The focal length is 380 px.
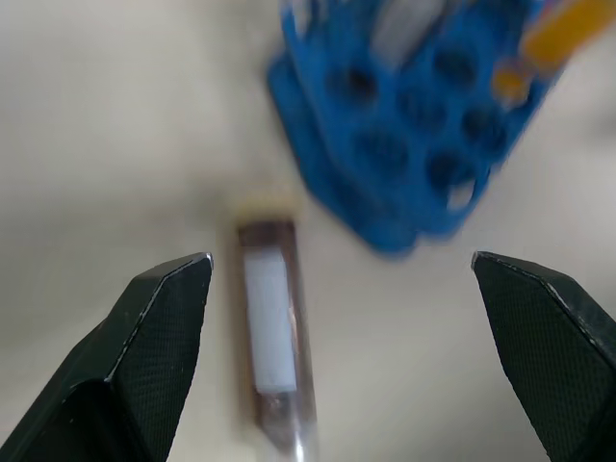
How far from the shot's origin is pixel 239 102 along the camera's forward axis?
194mm

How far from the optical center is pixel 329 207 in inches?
7.64

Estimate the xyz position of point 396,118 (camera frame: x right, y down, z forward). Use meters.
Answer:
(0.040, -0.052, 0.172)

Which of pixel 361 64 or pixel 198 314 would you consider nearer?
pixel 198 314

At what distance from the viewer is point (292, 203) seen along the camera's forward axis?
0.192m

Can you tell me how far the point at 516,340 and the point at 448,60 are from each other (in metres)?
0.156

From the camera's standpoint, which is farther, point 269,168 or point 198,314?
point 269,168

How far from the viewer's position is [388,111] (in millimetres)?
172

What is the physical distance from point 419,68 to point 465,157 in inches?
1.90

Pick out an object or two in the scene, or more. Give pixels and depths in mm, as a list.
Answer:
- rack [404, 155]: 169 mm

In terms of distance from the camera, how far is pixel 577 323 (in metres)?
0.063

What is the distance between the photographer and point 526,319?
0.254 ft

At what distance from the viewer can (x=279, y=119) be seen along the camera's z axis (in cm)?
19.9

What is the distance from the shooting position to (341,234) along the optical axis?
196 millimetres

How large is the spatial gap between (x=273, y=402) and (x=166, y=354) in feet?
0.305

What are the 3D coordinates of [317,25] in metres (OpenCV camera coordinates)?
(0.004, -0.098, 0.179)

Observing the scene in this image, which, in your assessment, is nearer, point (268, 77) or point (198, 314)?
point (198, 314)

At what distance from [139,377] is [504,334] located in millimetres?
77
